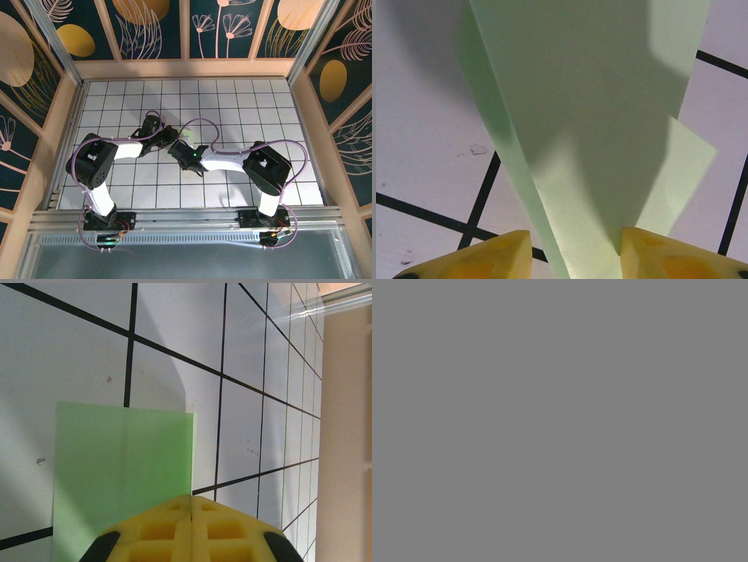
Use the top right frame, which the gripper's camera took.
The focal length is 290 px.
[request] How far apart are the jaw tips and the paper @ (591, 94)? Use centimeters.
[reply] 5.6 cm
